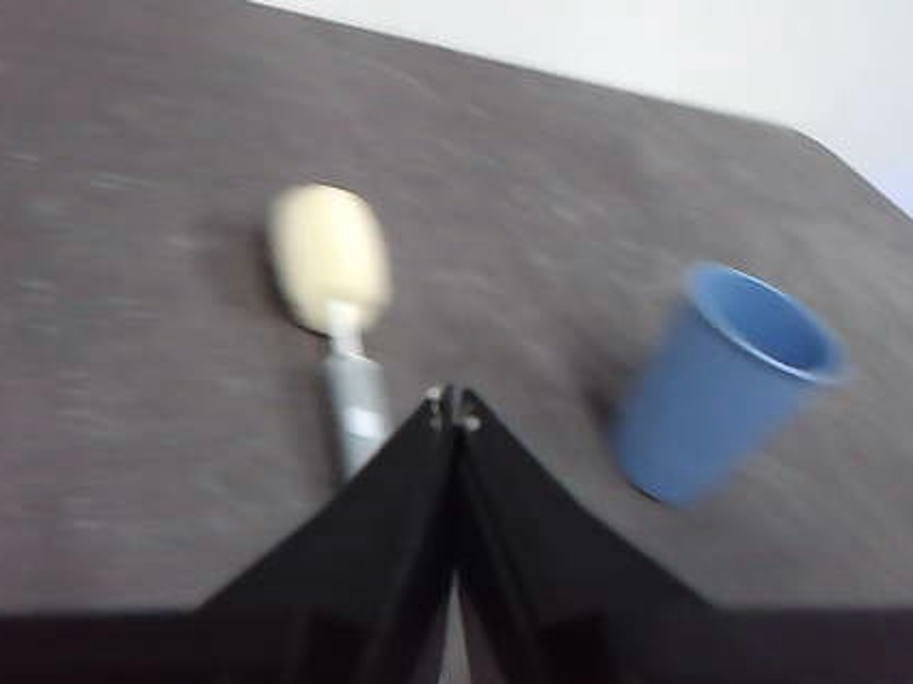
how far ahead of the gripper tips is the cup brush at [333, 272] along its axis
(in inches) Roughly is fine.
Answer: Around 13 in.
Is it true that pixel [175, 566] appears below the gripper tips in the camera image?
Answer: Yes.
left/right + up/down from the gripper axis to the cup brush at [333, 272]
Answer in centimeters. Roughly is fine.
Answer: Left by 6 cm and down by 12 cm.
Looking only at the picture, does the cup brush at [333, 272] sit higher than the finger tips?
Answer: Yes.
